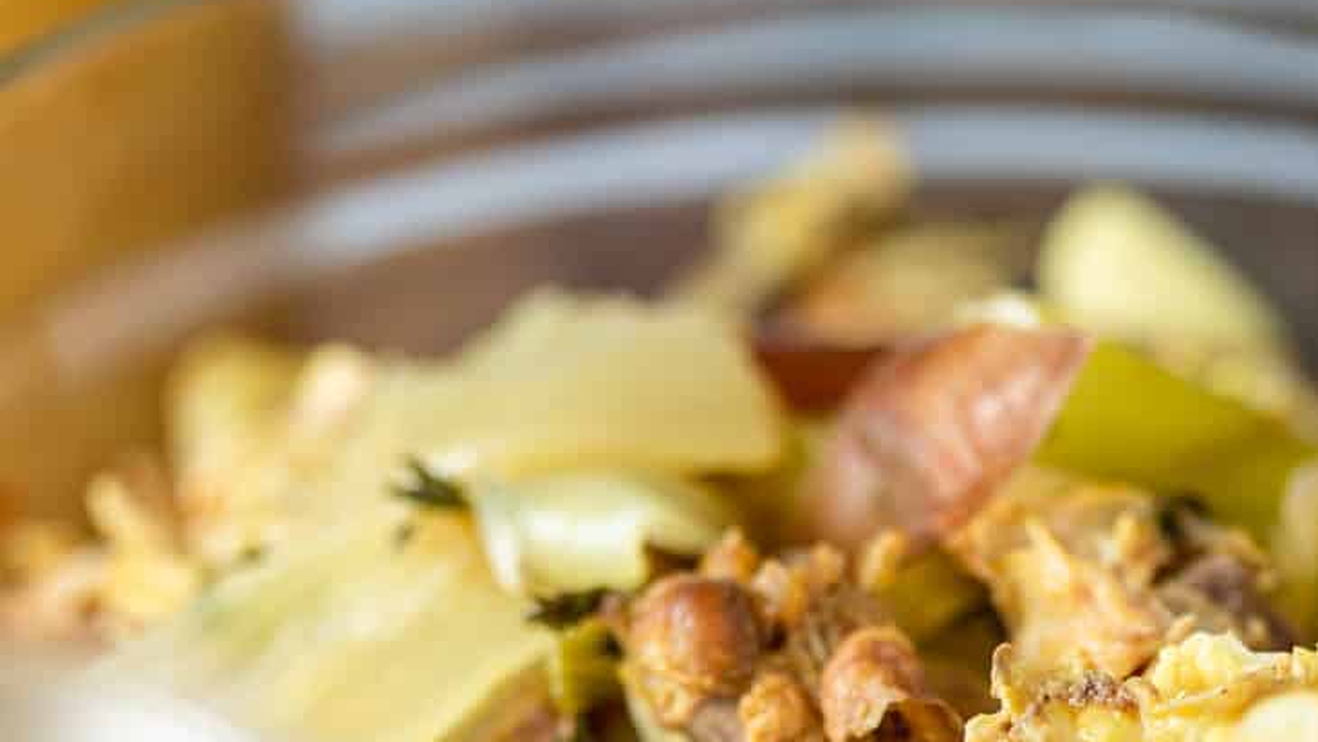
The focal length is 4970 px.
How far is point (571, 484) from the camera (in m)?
0.543
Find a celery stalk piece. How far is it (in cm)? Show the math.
Position in the image: (566, 403)
Edge pixels: (342, 434), (762, 378)
Size in pixels = sqrt((762 - 342)**2 + (434 - 378)**2) = 424 px
Real size ~ 4.8 cm
Depth = focal length * real size / size in pixels = 4970 * 4.8 / 424 = 56.3 cm
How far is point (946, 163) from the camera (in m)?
0.736
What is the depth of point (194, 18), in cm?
65.8
